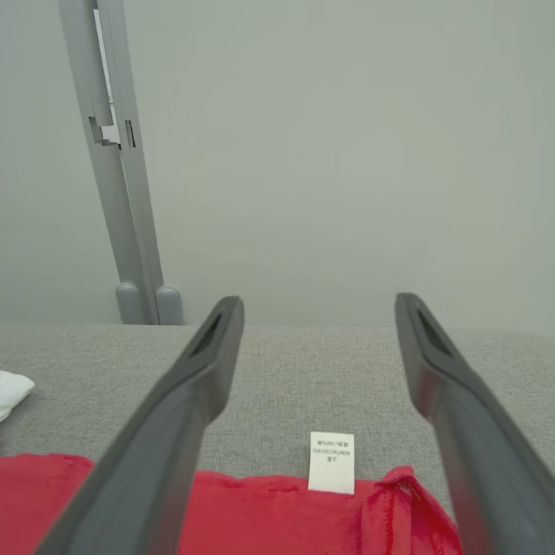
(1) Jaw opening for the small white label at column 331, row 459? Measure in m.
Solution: Roughly 0.025 m
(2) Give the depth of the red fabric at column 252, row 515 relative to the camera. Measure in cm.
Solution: Roughly 19.1 cm
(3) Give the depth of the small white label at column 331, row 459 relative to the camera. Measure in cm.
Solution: Roughly 21.7 cm
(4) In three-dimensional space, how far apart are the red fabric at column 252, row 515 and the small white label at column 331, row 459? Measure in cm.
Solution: Roughly 5.2 cm
